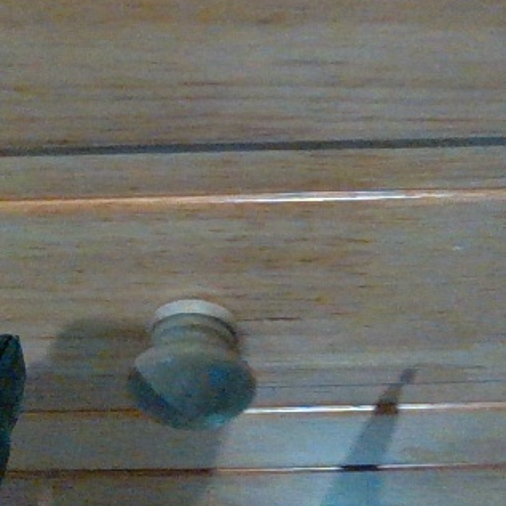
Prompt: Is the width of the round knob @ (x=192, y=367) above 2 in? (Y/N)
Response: N

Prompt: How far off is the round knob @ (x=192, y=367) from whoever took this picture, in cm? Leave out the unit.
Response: 11.7

